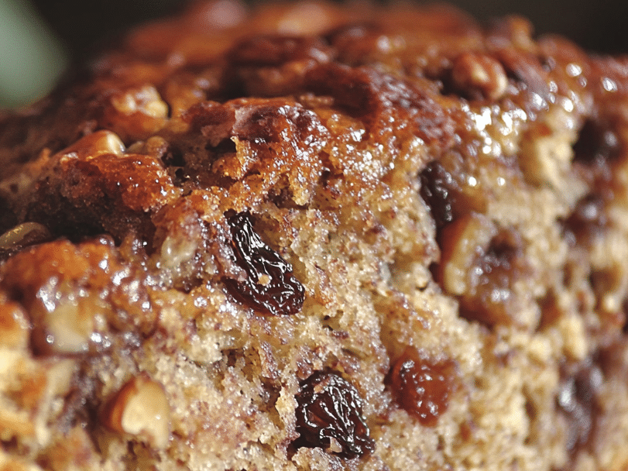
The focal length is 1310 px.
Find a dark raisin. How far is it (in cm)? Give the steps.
Position in the image: (262, 273)
Edge pixels: (228, 213), (286, 314)
Apparent span = √((286 - 228)² + (314 - 213)²) = 116 px
Actual span ≈ 1.4 cm
Distance = focal length · actual span / apparent span = 1310 · 1.4 / 116 = 15.8 cm
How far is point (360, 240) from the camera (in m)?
0.17
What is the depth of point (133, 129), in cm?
16.7
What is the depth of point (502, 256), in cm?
17.7
